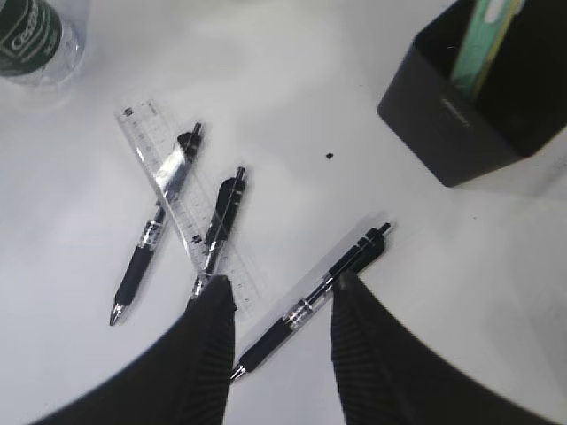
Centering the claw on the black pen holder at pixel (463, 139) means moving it 9.5cm right and 0.7cm up.
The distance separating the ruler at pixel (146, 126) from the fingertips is 22.4cm.
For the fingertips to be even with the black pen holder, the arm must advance 11.3cm.
